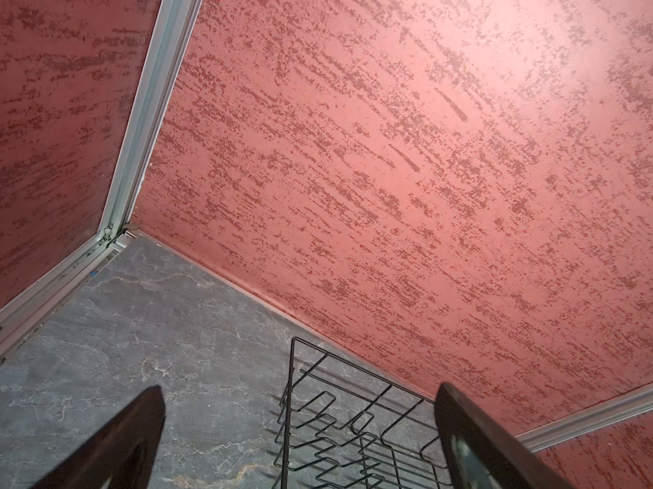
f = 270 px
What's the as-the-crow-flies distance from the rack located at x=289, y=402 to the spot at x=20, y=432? 27.9 cm
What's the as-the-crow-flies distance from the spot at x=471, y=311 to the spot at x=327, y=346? 31.2 cm
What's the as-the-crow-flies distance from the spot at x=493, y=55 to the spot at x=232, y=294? 54.3 cm
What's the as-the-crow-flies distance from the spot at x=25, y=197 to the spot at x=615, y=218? 82.5 cm
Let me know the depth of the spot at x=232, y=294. 54.1 cm
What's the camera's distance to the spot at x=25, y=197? 26.9 cm
